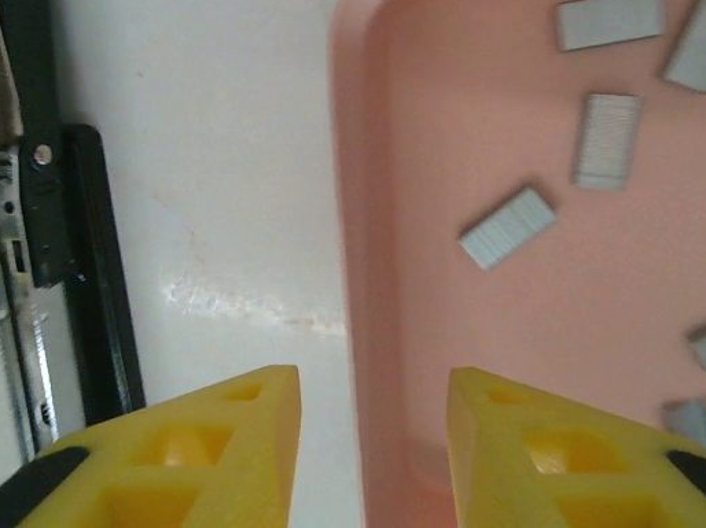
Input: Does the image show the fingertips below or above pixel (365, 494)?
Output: above
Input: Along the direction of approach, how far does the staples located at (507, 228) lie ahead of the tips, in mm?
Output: 72 mm
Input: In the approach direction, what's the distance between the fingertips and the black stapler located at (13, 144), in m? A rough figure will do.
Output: 0.08 m
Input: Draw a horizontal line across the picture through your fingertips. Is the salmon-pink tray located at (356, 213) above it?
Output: yes
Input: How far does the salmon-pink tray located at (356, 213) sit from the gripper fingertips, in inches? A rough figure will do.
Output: 2 in
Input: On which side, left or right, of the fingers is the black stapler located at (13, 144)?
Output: left
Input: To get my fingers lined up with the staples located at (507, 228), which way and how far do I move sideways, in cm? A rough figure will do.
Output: 4 cm to the right
